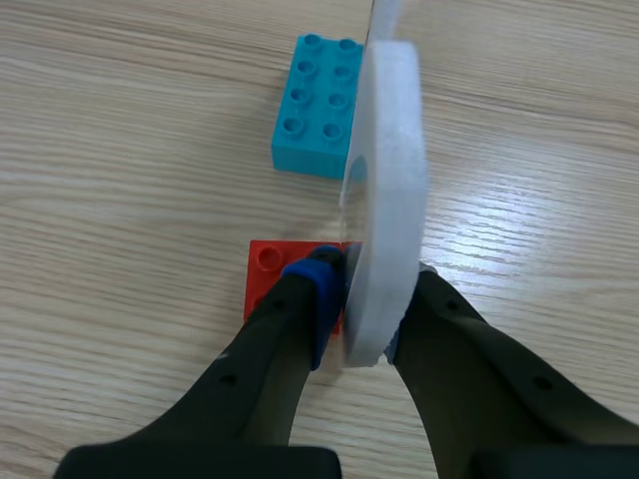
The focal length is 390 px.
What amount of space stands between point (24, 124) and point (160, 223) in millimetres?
82

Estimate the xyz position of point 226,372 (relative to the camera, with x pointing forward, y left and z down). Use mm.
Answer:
(86, 21, 28)

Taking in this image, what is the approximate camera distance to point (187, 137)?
0.593 ft

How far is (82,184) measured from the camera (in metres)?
0.17

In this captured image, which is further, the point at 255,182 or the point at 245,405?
the point at 255,182

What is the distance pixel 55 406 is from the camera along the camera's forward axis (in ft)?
0.46

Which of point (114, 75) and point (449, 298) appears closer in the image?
point (449, 298)

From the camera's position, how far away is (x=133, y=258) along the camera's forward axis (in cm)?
16.0

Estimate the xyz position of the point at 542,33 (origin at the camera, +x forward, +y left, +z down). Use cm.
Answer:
(22.1, -12.5, -12.2)

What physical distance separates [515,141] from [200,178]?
153 millimetres

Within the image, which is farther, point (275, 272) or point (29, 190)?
point (29, 190)

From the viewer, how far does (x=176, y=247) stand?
0.535 feet

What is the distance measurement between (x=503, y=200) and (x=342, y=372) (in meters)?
0.11

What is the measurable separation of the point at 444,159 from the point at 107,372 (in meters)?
0.17

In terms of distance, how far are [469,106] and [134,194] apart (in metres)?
0.17

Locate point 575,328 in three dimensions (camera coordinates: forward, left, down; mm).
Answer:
(163, -106, 34)

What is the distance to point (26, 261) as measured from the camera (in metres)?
0.16

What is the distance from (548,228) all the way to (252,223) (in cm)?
13.4

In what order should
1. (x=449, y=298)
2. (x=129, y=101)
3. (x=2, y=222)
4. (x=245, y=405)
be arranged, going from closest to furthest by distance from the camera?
(x=245, y=405)
(x=449, y=298)
(x=2, y=222)
(x=129, y=101)

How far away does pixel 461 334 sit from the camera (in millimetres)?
98

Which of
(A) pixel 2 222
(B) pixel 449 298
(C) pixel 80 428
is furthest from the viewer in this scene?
(A) pixel 2 222

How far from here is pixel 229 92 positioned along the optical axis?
0.19m

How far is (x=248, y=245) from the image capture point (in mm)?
165
